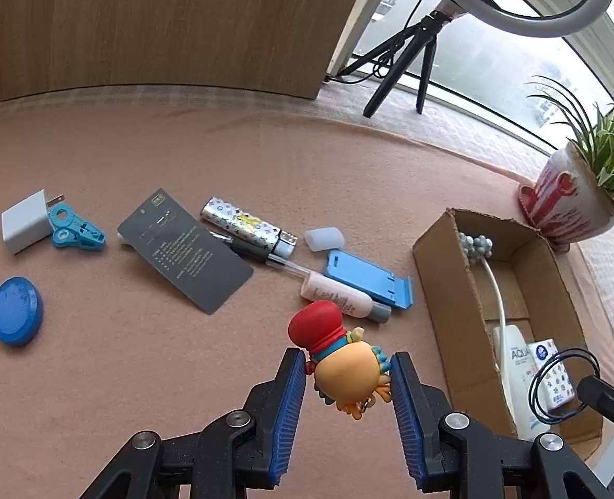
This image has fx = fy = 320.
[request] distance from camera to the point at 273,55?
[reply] It's about 35.5 cm away.
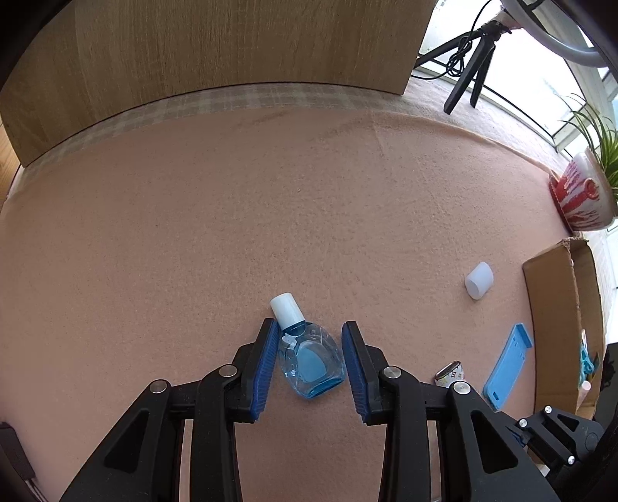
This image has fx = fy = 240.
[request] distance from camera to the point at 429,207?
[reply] It's about 17.4 cm away.
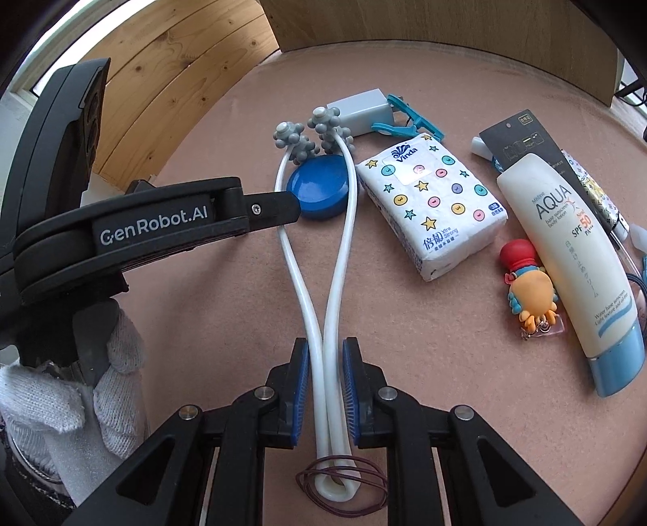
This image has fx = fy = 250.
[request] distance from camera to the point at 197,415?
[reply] It's about 6.2 cm away.
